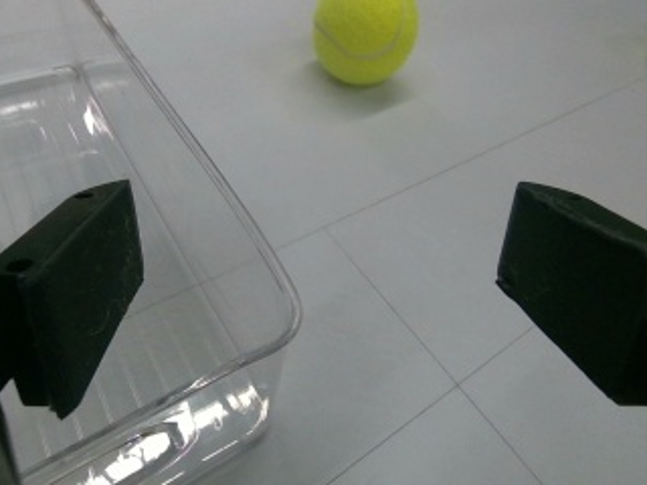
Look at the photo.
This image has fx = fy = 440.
* **camera-to-pixel <116, 304> distance:** 86 millimeters
* **line length pixel <267, 423> to pixel <373, 172>:** 145 millimeters
* **depth to pixel <251, 190>:** 224 millimeters
* **farther from lens, pixel <267, 423> or pixel <373, 172>:** pixel <373, 172>
* **camera distance pixel <530, 241> minus pixel <63, 326>:** 24 millimeters
* **estimated depth of pixel <403, 330>:** 188 millimeters
